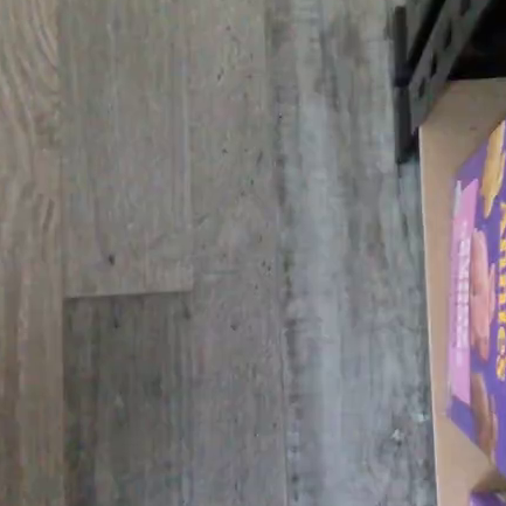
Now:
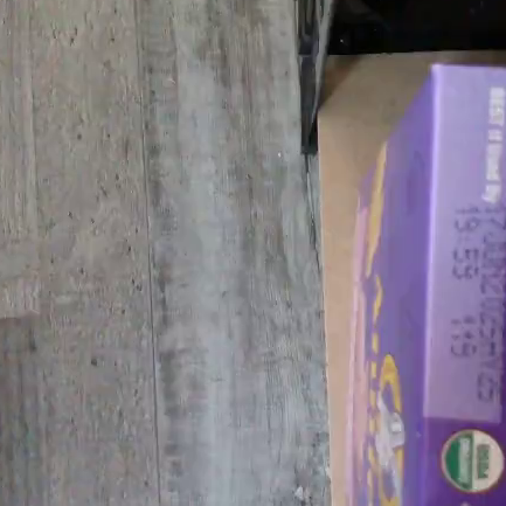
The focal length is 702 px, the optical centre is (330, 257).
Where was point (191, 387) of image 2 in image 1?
[309, 348]
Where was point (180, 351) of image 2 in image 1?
[300, 319]
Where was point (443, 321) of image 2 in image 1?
out of view
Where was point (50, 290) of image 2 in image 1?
[201, 270]
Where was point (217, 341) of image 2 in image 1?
[330, 312]
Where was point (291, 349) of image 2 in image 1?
[388, 319]
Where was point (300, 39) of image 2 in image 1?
[396, 75]
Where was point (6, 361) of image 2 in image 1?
[166, 325]
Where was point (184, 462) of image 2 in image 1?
[304, 408]
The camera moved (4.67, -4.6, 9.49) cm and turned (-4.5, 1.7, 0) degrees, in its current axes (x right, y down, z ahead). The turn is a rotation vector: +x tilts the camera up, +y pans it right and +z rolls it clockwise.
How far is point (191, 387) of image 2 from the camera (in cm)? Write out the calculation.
Match in image 1: (309, 348)
Lens distortion: small
With the camera's turn undone = (309, 348) rotated by (4.5, -1.7, 0) degrees = (288, 292)
Shift in x = 288 − 191 = 97 px
Pixels from centre = 288 − 330 = -42 px
Depth = (focal length × move right − pixels from centre × move ahead) ÷ shift = (702 × 4.67 − (-42) × 9.49) ÷ 97 = (3278.34 − (-398.58)) ÷ 97 = 3676.92 ÷ 97 = 37.9 cm
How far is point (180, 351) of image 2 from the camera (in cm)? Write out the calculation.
Match in image 1: (300, 319)
Lens distortion: small
With the camera's turn undone = (300, 319) rotated by (4.5, -1.7, 0) degrees = (279, 264)
Shift in x = 279 − 180 = 99 px
Pixels from centre = 279 − 330 = -51 px
Depth = (focal length × move right − pixels from centre × move ahead) ÷ shift = (702 × 4.67 − (-51) × 9.49) ÷ 99 = (3278.34 − (-483.99)) ÷ 99 = 3762.33 ÷ 99 = 38.0 cm
